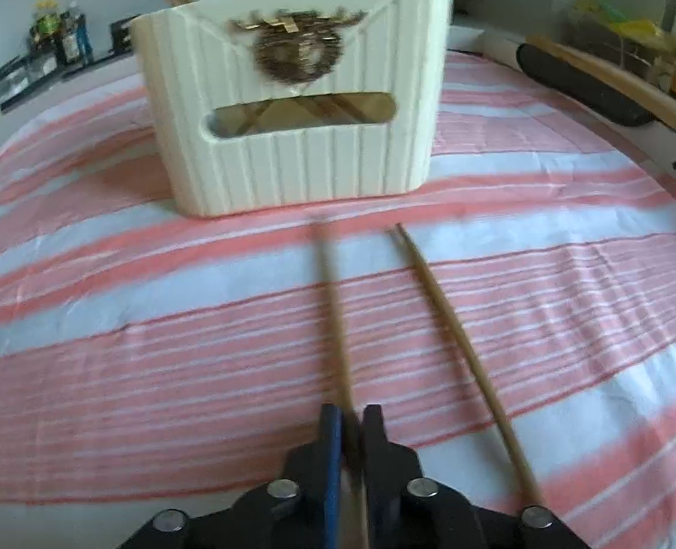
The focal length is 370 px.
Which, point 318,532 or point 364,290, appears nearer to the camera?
point 318,532

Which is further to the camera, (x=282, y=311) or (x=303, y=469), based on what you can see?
(x=282, y=311)

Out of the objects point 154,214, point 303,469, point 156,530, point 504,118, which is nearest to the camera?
point 156,530

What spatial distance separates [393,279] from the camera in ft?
0.559

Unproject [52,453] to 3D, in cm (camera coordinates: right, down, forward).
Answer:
(-12.4, 7.0, 10.8)

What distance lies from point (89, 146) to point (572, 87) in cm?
58.7

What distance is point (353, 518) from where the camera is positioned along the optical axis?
3.88 inches

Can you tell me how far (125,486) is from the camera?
103 mm

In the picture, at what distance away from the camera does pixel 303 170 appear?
0.198 m

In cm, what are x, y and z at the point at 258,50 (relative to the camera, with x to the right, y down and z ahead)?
(-3.6, -10.4, 14.4)

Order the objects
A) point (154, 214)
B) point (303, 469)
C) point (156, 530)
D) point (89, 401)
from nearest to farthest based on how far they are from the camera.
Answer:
point (156, 530), point (303, 469), point (89, 401), point (154, 214)

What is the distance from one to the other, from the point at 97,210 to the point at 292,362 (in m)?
0.197

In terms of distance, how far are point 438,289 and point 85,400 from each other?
6.57 inches

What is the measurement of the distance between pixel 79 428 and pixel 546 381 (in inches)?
7.86

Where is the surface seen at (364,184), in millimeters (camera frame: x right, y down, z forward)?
(15, -52, 210)

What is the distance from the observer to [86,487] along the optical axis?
0.100 m

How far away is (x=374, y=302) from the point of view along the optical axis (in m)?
0.162

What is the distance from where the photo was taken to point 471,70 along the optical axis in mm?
455

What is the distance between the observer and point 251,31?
13.7 cm

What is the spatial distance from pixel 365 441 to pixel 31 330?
0.190 meters

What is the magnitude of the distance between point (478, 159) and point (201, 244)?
20.2cm

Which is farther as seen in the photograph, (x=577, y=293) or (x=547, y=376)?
(x=577, y=293)

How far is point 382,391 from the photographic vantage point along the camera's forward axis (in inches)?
5.16
